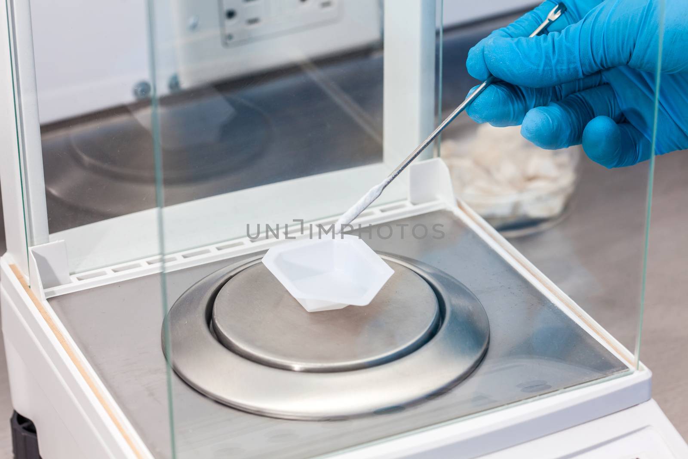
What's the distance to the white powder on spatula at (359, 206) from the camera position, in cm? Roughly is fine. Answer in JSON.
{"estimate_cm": 54}
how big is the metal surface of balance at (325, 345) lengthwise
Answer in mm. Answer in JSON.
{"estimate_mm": 122}
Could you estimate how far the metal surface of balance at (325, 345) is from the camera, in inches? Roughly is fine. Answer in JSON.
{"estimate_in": 19}
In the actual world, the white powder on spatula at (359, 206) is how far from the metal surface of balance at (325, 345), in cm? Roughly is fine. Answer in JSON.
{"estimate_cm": 8}
